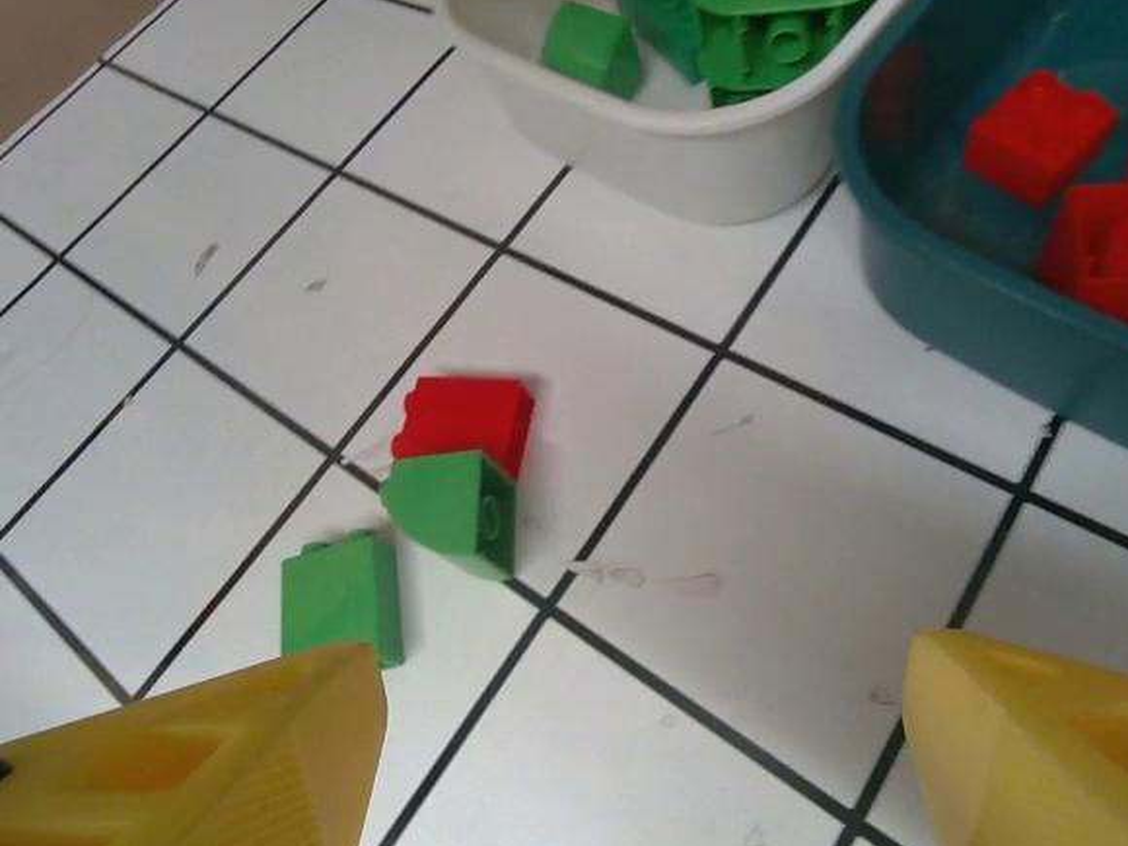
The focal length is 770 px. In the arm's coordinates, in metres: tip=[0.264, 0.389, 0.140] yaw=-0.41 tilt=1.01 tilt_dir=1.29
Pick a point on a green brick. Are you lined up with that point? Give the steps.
Green brick: pixel (452, 510)
Going straight down, the gripper lands at: (739, 770)
Error right in the image ≈ -0.072 m
Error up in the image ≈ 0.066 m
Image right, in the arm's axes = (cos(yaw), sin(yaw)) = (cos(-0.41), sin(-0.41)) = (0.917, -0.399)
Image up, in the arm's axes = (-sin(yaw), cos(yaw)) = (0.399, 0.917)
Move = error right × image right + error up × image up = -0.072 × (0.917, -0.399) + 0.066 × (0.399, 0.917) = (-0.040, 0.089) m
New position = tip + move = (0.264, 0.389) + (-0.040, 0.089) = (0.224, 0.478) m
Length of the move = √((-0.040)² + 0.089²) = 0.098 m
Lined up (within 0.02 m)? 0.098 ≥ 0.02, so no
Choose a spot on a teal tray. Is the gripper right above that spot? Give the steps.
Teal tray: pixel (975, 310)
Going straight down, the gripper lands at: (739, 770)
Error right in the image ≈ 0.073 m
Error up in the image ≈ 0.099 m
Image right, in the arm's axes = (cos(yaw), sin(yaw)) = (cos(-0.41), sin(-0.41)) = (0.917, -0.399)
Image up, in the arm's axes = (-sin(yaw), cos(yaw)) = (0.399, 0.917)
Move = error right × image right + error up × image up = 0.073 × (0.917, -0.399) + 0.099 × (0.399, 0.917) = (0.106, 0.062) m
New position = tip + move = (0.264, 0.389) + (0.106, 0.062) = (0.370, 0.451) m
Length of the move = √(0.106² + 0.062²) = 0.123 m
Lined up (within 0.02 m)? 0.123 ≥ 0.02, so no
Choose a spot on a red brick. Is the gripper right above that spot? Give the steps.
Red brick: pixel (465, 419)
Going straight down, the gripper lands at: (739, 770)
Error right in the image ≈ -0.078 m
Error up in the image ≈ 0.104 m
Image right, in the arm's axes = (cos(yaw), sin(yaw)) = (cos(-0.41), sin(-0.41)) = (0.917, -0.399)
Image up, in the arm's axes = (-sin(yaw), cos(yaw)) = (0.399, 0.917)
Move = error right × image right + error up × image up = -0.078 × (0.917, -0.399) + 0.104 × (0.399, 0.917) = (-0.030, 0.126) m
New position = tip + move = (0.264, 0.389) + (-0.030, 0.126) = (0.234, 0.515) m
Length of the move = √((-0.030)² + 0.126²) = 0.130 m
Lined up (within 0.02 m)? 0.130 ≥ 0.02, so no
